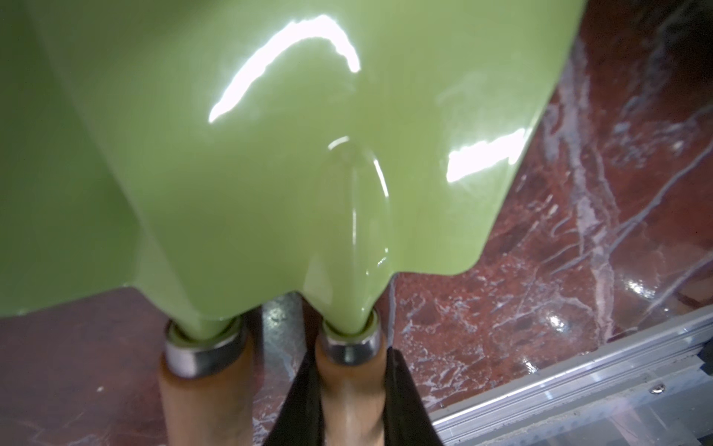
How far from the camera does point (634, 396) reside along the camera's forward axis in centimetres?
19.0

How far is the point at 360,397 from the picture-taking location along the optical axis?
0.241 ft

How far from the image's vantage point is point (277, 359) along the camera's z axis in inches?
3.76

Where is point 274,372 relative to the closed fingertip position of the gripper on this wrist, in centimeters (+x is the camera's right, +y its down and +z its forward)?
(-3.3, 0.6, 0.5)

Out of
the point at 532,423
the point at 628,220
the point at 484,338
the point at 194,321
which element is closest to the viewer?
the point at 194,321

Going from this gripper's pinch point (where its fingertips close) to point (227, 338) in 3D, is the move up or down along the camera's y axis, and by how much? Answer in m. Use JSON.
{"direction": "up", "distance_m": 0.021}

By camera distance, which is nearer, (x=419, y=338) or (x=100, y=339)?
(x=100, y=339)

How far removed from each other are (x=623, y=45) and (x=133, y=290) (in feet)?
0.422

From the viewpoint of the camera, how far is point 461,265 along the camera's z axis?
7.3cm

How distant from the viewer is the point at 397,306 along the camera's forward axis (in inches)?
3.54

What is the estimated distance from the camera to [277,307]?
8.0cm

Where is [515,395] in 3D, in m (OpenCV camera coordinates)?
(0.101, 0.103, 0.157)

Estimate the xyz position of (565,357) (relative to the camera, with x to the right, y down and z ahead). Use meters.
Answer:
(0.119, 0.072, 0.141)

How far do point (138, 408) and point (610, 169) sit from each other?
181 millimetres

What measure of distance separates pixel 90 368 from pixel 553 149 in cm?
15.1

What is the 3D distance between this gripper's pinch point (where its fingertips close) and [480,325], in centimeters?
5.5

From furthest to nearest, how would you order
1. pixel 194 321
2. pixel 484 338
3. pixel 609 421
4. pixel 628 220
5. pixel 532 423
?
1. pixel 609 421
2. pixel 532 423
3. pixel 484 338
4. pixel 628 220
5. pixel 194 321

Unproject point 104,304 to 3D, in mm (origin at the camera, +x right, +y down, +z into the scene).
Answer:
(-68, 21, 68)

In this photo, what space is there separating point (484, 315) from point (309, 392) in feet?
0.241

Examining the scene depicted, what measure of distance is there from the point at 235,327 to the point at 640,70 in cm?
11.6

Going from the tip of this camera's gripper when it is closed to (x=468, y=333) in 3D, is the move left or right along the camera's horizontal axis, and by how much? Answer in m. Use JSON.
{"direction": "right", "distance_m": 0.049}

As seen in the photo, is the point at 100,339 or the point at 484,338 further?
the point at 484,338

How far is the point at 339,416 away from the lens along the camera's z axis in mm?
76

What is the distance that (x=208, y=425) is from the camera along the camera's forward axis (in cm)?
6.9

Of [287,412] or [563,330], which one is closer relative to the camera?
[287,412]

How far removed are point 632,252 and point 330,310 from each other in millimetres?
118

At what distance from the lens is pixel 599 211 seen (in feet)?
0.264
